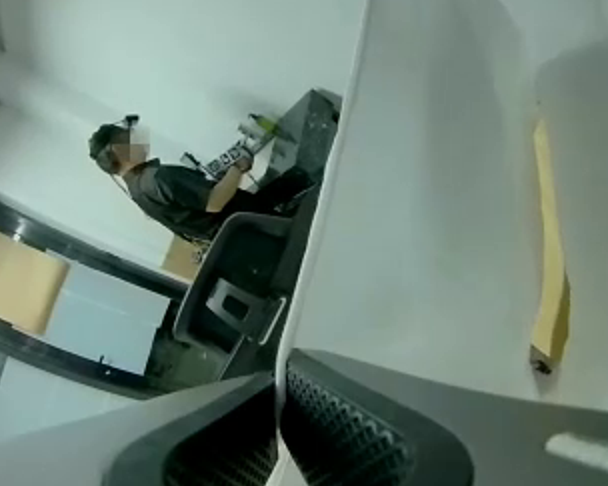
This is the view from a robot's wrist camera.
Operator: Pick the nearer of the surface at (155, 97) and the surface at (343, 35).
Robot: surface at (343, 35)
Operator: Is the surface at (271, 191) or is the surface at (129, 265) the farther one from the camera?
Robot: surface at (129, 265)
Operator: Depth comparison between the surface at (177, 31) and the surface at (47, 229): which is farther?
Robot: surface at (47, 229)
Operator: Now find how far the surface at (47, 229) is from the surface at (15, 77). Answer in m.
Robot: 1.13
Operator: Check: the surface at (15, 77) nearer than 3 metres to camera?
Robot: yes
